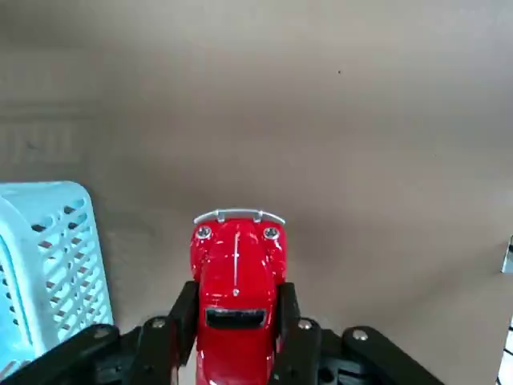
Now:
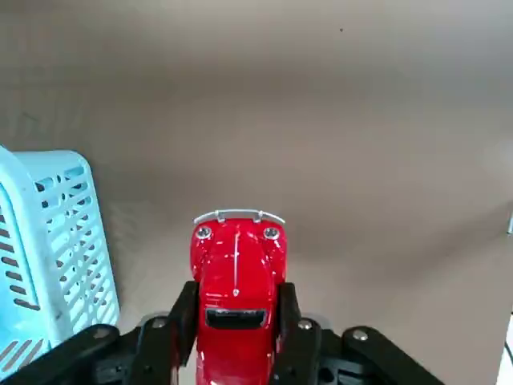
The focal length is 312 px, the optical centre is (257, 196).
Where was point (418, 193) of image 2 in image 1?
[413, 230]
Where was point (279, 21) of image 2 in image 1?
[278, 60]
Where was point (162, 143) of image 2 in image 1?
[160, 175]
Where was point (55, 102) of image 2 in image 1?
[57, 133]
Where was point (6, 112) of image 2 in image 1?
[10, 142]
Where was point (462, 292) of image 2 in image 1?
[455, 326]
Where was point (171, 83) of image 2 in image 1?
[171, 117]
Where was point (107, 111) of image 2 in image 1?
[108, 143]
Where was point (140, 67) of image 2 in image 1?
[141, 102]
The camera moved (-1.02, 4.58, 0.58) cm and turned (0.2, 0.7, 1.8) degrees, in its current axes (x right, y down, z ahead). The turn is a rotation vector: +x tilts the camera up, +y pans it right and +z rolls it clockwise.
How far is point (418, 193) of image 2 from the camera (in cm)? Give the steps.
In image 1: (413, 230)
Lens distortion: small
With the camera's turn undone = (413, 230) rotated by (-0.2, -0.7, -1.8) degrees = (409, 226)
Shift in y = 226 − 193 = 33 px
Pixels from centre = 226 − 196 = 30 px
Depth = (focal length × move down − pixels from centre × move ahead) ÷ shift = (312 × 4.58 − 30 × 0.58) ÷ 33 = (1428.96 − 17.4) ÷ 33 = 1411.56 ÷ 33 = 42.8 cm
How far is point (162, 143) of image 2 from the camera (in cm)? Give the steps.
In image 1: (160, 175)
Lens distortion: small
With the camera's turn undone = (160, 175) rotated by (-0.2, -0.7, -1.8) degrees = (155, 179)
Shift in y = 179 − 143 = 36 px
Pixels from centre = 179 − 196 = -17 px
Depth = (focal length × move down − pixels from centre × move ahead) ÷ shift = (312 × 4.58 − (-17) × 0.58) ÷ 36 = (1428.96 − (-9.86)) ÷ 36 = 1438.82 ÷ 36 = 40.0 cm
